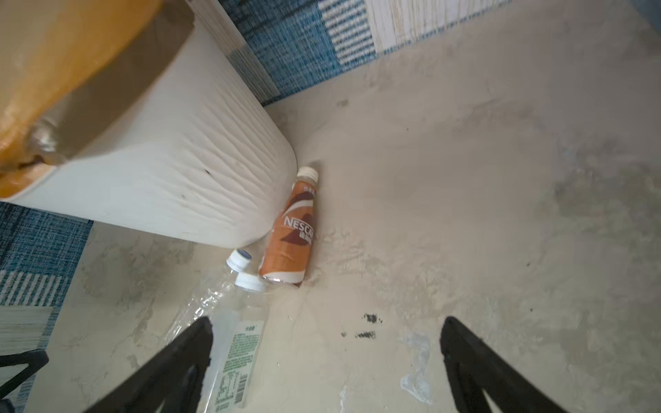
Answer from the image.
To tow the white ribbed bin seen at <189, 169> further from the centre of the photo, which side of it should the rope be tied to, left or right?
Answer: left
As the camera sees it, are both 'the gripper isn't right of the white cap seen at <249, 281>' and 'the white cap seen at <249, 281> isn't left of the gripper' true?
Answer: no
Pushing it away from the image centre, which direction does the white ribbed bin seen at <189, 169> go: left or right?
Answer: left
